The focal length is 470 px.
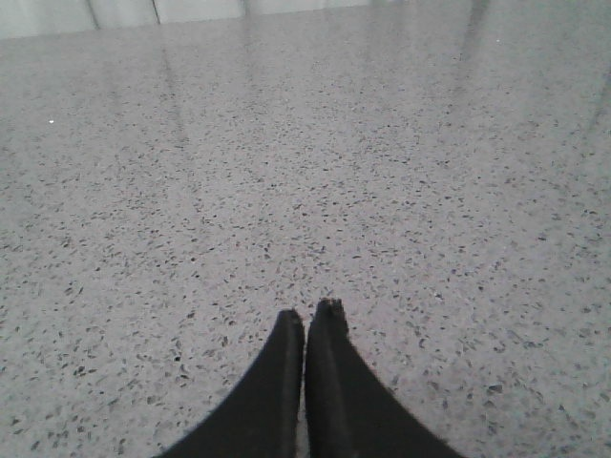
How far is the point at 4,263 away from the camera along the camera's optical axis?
0.21 metres

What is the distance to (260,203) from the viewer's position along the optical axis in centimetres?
24.0

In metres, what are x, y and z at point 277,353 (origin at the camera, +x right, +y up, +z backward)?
(-0.005, -0.027, -0.090)

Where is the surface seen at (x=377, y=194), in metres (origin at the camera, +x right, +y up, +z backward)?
(0.036, 0.008, -0.240)

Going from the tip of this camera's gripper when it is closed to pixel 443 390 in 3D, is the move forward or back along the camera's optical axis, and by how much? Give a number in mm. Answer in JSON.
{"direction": "forward", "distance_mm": 32}

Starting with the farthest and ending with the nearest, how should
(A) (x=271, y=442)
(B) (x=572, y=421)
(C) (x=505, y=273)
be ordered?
(C) (x=505, y=273), (B) (x=572, y=421), (A) (x=271, y=442)

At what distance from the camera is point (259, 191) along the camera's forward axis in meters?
0.25

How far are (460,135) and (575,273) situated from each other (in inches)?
4.80

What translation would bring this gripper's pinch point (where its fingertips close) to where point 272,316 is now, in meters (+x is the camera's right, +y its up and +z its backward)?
(-0.012, -0.007, -0.061)

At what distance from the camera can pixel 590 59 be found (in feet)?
1.22

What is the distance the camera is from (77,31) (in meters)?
0.56

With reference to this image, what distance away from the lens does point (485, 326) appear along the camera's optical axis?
16.7cm

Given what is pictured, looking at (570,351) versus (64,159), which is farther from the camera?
(64,159)

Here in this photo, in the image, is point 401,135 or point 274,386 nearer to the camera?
point 274,386

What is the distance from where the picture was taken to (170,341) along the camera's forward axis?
0.563 feet

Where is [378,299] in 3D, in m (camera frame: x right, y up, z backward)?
(0.028, -0.034, -0.181)

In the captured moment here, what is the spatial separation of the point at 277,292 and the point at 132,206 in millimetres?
105

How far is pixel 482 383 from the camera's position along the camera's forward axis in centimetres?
15.0

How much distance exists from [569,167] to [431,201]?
0.08m

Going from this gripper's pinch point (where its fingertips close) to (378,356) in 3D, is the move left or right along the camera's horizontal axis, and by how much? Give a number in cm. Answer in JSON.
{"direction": "right", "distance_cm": 2.5}

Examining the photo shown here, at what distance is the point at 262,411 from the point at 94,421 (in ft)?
0.34

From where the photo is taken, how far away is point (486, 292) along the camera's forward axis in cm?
18.0

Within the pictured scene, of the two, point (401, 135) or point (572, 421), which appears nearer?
point (572, 421)

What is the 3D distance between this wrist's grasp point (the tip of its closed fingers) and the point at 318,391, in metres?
0.03

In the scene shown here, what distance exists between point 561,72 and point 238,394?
1.207 feet

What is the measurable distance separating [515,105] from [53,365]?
0.30 m

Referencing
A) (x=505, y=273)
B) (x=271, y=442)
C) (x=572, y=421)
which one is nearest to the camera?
(x=271, y=442)
